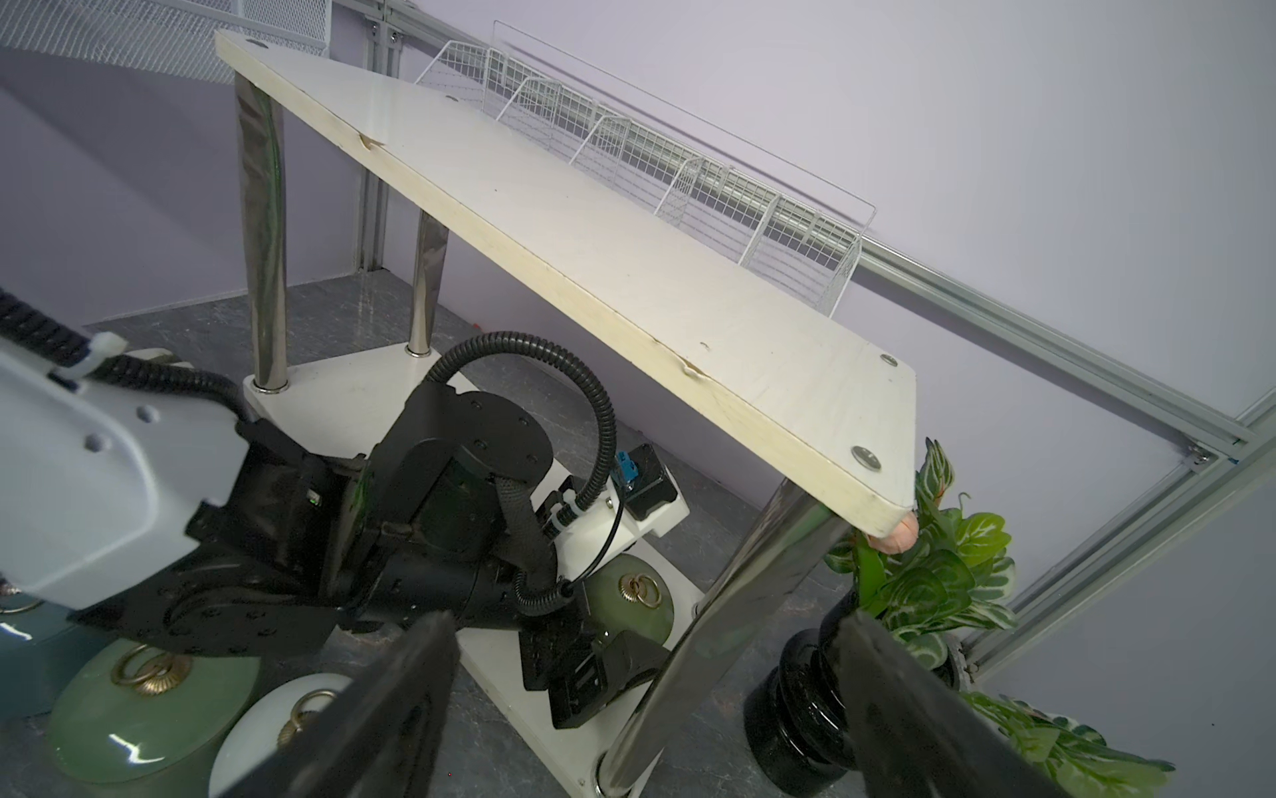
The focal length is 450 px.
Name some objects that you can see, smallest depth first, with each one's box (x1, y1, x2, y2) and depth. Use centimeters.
1. green leafy plant: [962, 692, 1175, 798], 24.0 cm
2. green leafy plant: [825, 438, 1017, 670], 26.9 cm
3. black glossy vase: [744, 589, 858, 798], 38.5 cm
4. white wire rack: [415, 41, 873, 315], 56.2 cm

